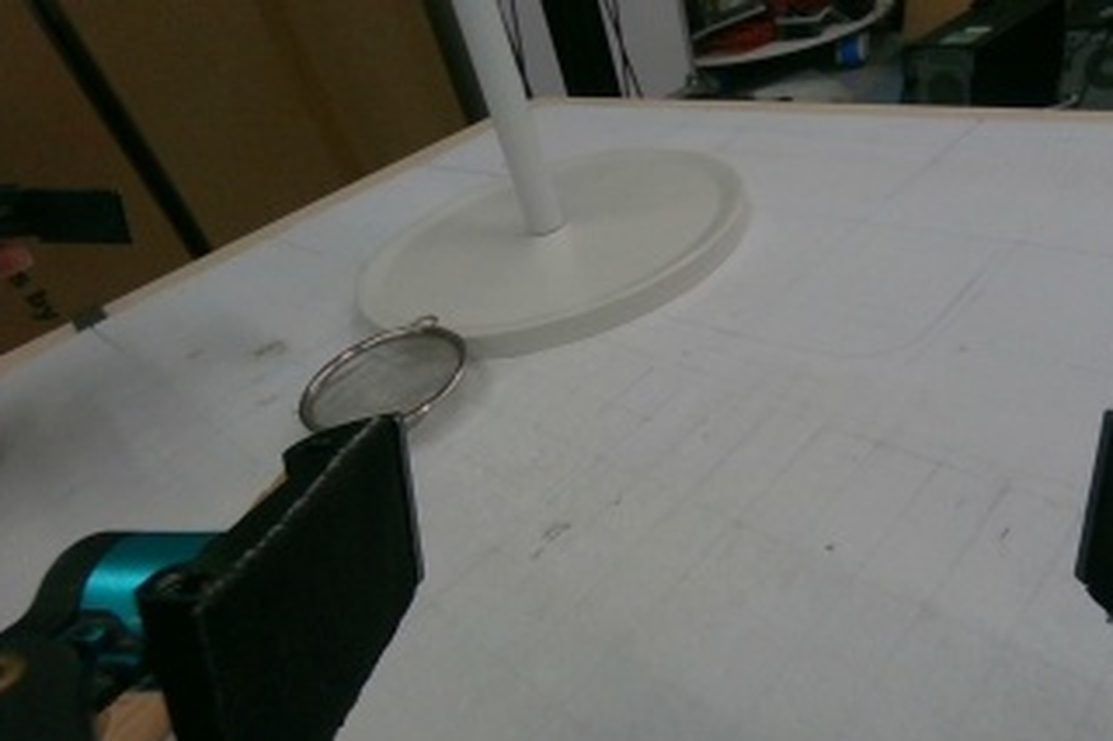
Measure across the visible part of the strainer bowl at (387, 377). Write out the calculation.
Physical size ≈ 7.1 cm
Opposite edges: (299, 415), (464, 351)
Size in pixels = √((464 − 299)² + (415 − 351)²) = 177 px
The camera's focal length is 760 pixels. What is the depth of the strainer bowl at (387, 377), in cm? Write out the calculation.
Depth = focal length × physical size / size in pixels = 760 × 7.1 / 177 = 30.5 cm
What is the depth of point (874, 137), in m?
0.43
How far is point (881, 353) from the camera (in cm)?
26.7
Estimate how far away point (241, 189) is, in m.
1.77
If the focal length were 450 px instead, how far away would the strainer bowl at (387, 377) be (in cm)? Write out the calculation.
Depth = focal length × physical size / size in pixels = 450 × 7.1 / 177 = 18.1 cm
